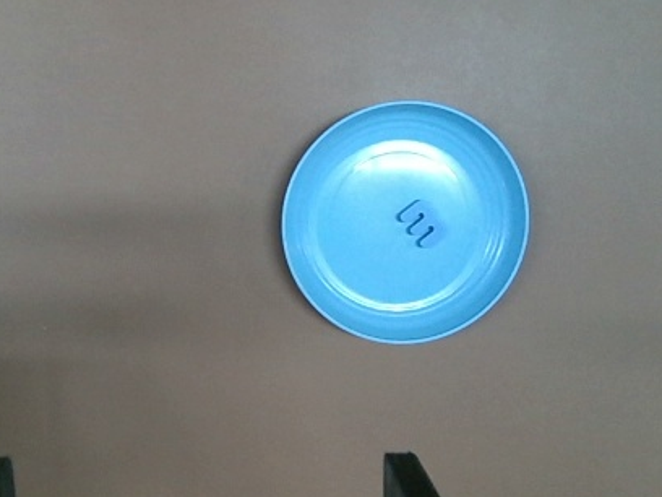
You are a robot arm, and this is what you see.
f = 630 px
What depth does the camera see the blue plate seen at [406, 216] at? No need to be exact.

About 520 mm

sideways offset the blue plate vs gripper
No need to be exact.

Right by 150 mm

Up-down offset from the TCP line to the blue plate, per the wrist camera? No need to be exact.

Up by 33 mm

